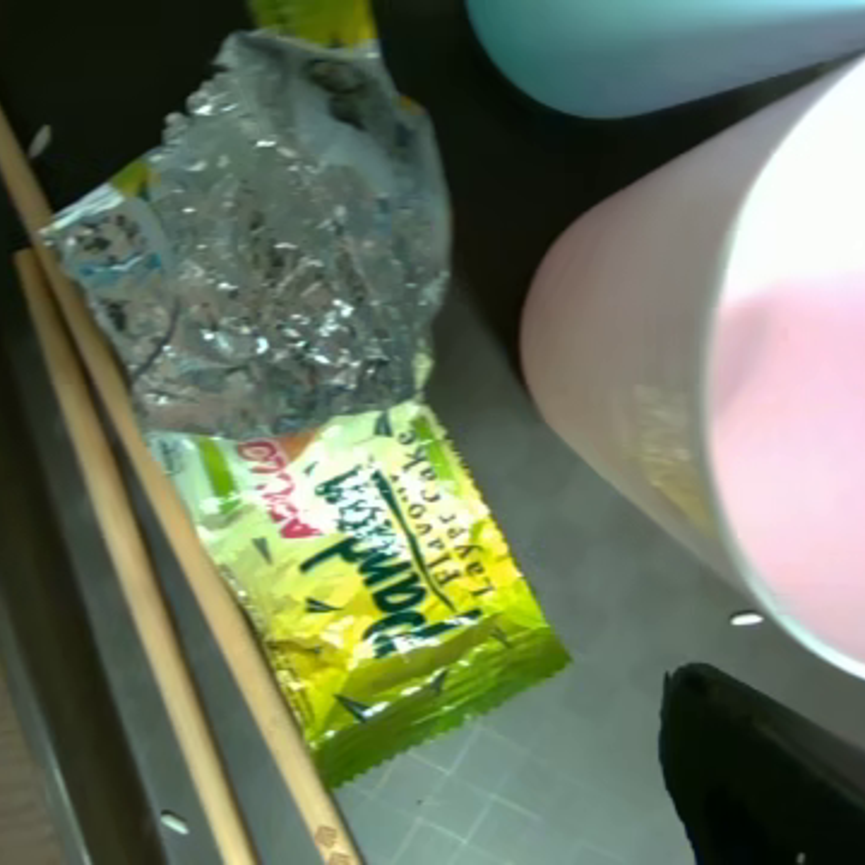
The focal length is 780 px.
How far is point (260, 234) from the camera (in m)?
0.130
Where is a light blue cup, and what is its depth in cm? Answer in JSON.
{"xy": [611, 58], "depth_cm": 12.0}
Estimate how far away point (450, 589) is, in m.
0.162
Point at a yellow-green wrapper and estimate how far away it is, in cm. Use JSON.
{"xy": [349, 532], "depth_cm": 15.6}
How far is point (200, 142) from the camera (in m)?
0.127
